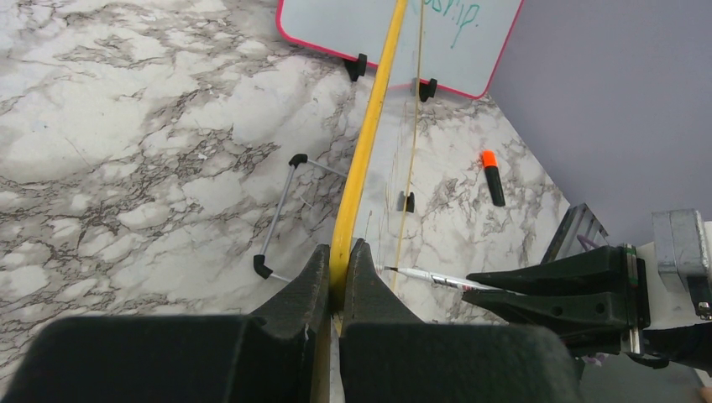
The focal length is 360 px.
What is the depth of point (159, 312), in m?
0.294
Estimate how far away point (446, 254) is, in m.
0.511
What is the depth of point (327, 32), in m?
0.502
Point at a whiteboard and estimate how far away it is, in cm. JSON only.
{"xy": [339, 27], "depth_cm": 50.6}
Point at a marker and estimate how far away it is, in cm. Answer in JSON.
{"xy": [488, 155], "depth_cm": 66.2}
